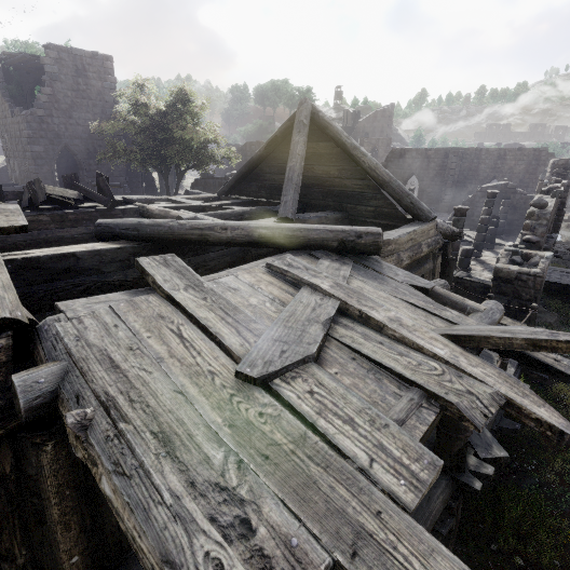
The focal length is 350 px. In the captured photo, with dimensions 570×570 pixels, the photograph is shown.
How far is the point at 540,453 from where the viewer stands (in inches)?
346

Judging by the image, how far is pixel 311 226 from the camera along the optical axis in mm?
5538

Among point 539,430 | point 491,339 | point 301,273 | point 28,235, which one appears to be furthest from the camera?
point 28,235

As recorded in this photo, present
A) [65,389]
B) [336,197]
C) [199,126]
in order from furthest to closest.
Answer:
[199,126] > [336,197] > [65,389]

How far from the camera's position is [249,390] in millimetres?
2527

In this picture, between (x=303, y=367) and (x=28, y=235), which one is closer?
(x=303, y=367)

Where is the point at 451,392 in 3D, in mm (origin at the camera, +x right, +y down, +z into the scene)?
(1340, 862, 2898)

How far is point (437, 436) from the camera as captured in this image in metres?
5.53

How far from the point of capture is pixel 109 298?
3.34 meters

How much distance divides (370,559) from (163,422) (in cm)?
135

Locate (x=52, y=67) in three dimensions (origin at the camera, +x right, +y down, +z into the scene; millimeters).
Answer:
(-14156, -13242, 19850)

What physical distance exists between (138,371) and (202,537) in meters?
1.22

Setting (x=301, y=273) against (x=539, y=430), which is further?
(x=301, y=273)

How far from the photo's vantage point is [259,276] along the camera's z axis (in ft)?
14.1

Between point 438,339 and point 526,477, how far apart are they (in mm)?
6981

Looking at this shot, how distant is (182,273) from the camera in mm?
3758

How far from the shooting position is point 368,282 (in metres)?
4.79

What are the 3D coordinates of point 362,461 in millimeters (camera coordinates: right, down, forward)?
(477, 1100, 2227)

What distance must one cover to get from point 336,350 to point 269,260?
213cm

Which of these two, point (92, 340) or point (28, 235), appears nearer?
point (92, 340)

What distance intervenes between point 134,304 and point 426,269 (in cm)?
782

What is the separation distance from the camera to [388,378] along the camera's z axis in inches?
119

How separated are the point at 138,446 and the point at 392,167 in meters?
45.4
